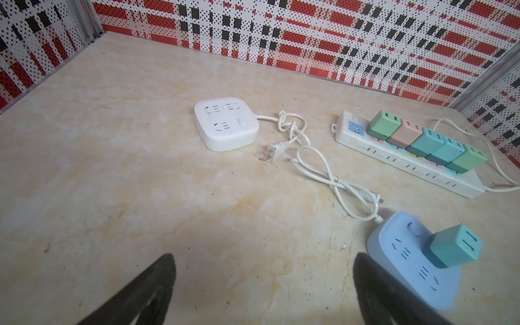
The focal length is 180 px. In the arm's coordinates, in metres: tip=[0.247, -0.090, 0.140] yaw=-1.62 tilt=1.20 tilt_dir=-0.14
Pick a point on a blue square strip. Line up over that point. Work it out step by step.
Blue square strip: pixel (408, 267)
Going straight down, the gripper lands at: (235, 298)
Offset right in the picture ≈ 0.208 m
Offset up in the picture ≈ 0.031 m
Picture right, in the arm's axes = (cos(yaw), sin(yaw)) = (cos(-1.62), sin(-1.62)) = (-0.049, -0.999)
Picture up, in the arm's axes = (-sin(yaw), cos(yaw)) = (0.999, -0.049)
Move = offset right · picture right + offset up · picture up = 0.208 · (-0.049, -0.999) + 0.031 · (0.999, -0.049) = (0.021, -0.209) m
New position = tip + move = (0.247, -0.090) + (0.021, -0.209) = (0.268, -0.299) m
Length of the move = √(0.021² + (-0.209)²) = 0.210 m
Lined up before the move (within 0.02 m)? 0.210 ≥ 0.02, so no
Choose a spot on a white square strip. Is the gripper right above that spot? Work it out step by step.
White square strip: pixel (225, 126)
Going straight down, the gripper lands at: (235, 298)
Offset right in the picture ≈ -0.040 m
Offset up in the picture ≈ 0.212 m
Picture right, in the arm's axes = (cos(yaw), sin(yaw)) = (cos(-1.62), sin(-1.62)) = (-0.049, -0.999)
Picture up, in the arm's axes = (-sin(yaw), cos(yaw)) = (0.999, -0.049)
Move = offset right · picture right + offset up · picture up = -0.040 · (-0.049, -0.999) + 0.212 · (0.999, -0.049) = (0.214, 0.030) m
New position = tip + move = (0.247, -0.090) + (0.214, 0.030) = (0.461, -0.060) m
Length of the move = √(0.214² + 0.030²) = 0.216 m
Lined up (within 0.02 m)? 0.216 ≥ 0.02, so no
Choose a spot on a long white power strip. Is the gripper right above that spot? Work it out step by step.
Long white power strip: pixel (394, 160)
Going straight down, the gripper lands at: (235, 298)
Offset right in the picture ≈ 0.299 m
Offset up in the picture ≈ 0.221 m
Picture right, in the arm's axes = (cos(yaw), sin(yaw)) = (cos(-1.62), sin(-1.62)) = (-0.049, -0.999)
Picture up, in the arm's axes = (-sin(yaw), cos(yaw)) = (0.999, -0.049)
Move = offset right · picture right + offset up · picture up = 0.299 · (-0.049, -0.999) + 0.221 · (0.999, -0.049) = (0.206, -0.310) m
New position = tip + move = (0.247, -0.090) + (0.206, -0.310) = (0.453, -0.400) m
Length of the move = √(0.206² + (-0.310)²) = 0.372 m
Lined up (within 0.02 m)? 0.372 ≥ 0.02, so no
